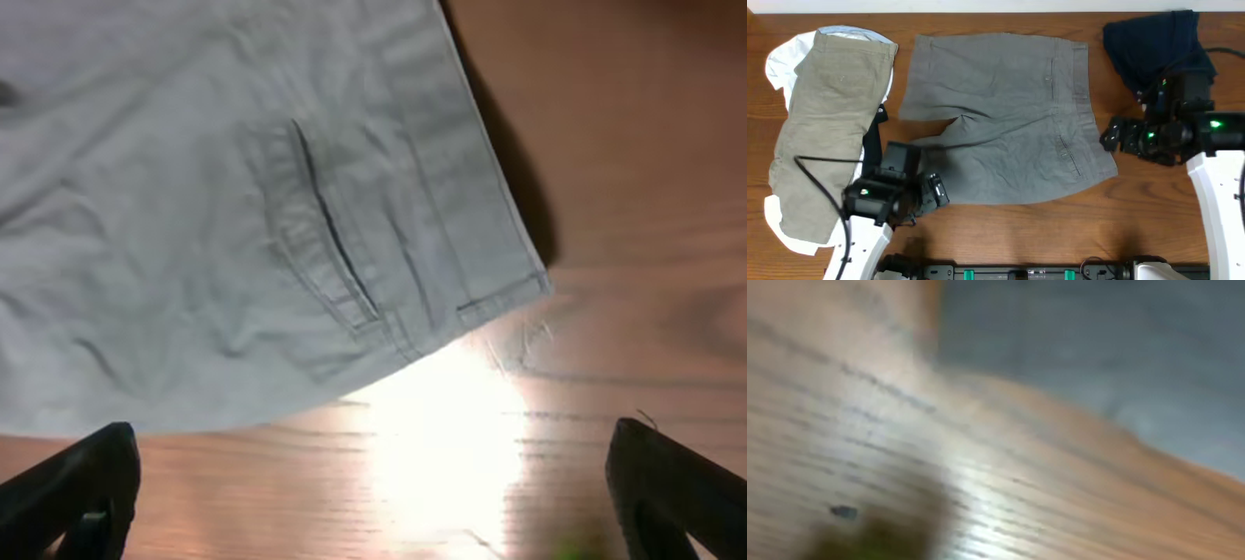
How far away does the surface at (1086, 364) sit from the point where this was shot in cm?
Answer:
Approximately 18.3 cm.
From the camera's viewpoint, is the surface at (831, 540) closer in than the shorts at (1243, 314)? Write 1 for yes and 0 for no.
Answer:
0
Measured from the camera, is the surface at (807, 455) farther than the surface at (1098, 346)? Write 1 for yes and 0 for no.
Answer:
1
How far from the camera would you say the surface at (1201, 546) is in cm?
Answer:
I'd say 22.5 cm.
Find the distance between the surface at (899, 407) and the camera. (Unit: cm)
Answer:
Depth: 20.4 cm.
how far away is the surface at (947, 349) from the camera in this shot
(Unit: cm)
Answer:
The camera is 19.2 cm from the surface at (947, 349).
